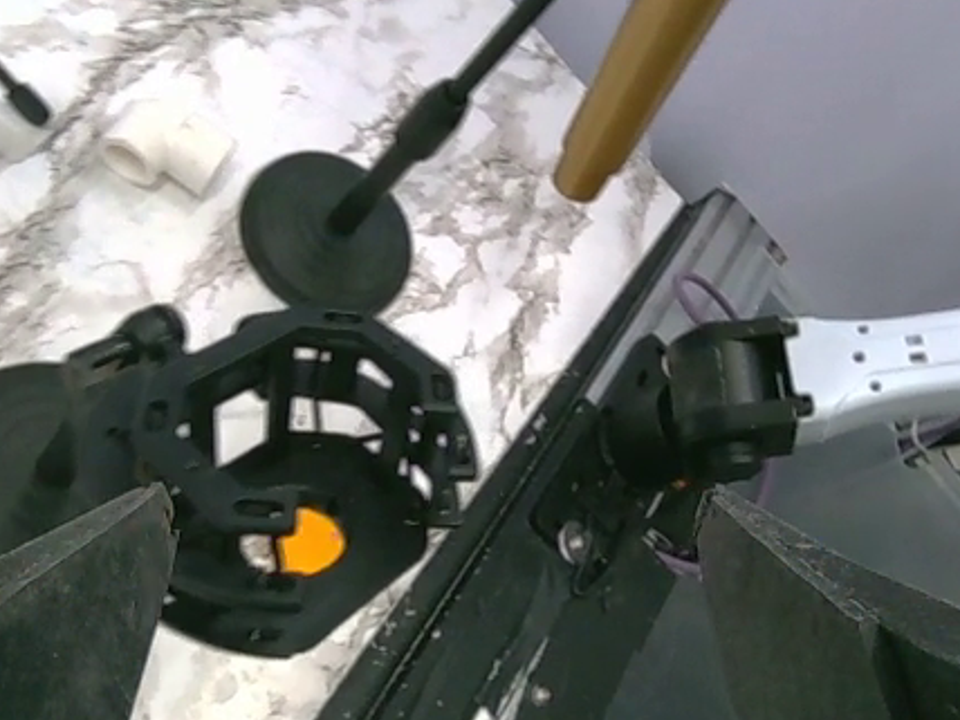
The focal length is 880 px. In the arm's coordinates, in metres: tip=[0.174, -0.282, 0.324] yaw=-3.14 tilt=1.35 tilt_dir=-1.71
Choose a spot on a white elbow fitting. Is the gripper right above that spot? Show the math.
White elbow fitting: pixel (167, 140)
Spot straight below the gripper: (263, 603)
Error right in the picture ≈ -0.015 m
Error up in the picture ≈ 0.277 m
Picture right, in the arm's axes = (cos(yaw), sin(yaw)) = (cos(-3.14), sin(-3.14)) = (-1.000, -0.002)
Picture up, in the arm's axes = (-sin(yaw), cos(yaw)) = (0.002, -1.000)
Move = error right * picture right + error up * picture up = -0.015 * (-1.000, -0.002) + 0.277 * (0.002, -1.000) = (0.016, -0.277) m
Target = tip + move = (0.174, -0.282) + (0.016, -0.277) = (0.190, -0.559) m
Length of the move = sqrt(0.016^2 + (-0.277)^2) = 0.277 m
Lined up (within 0.02 m)? 0.277 >= 0.02, so no
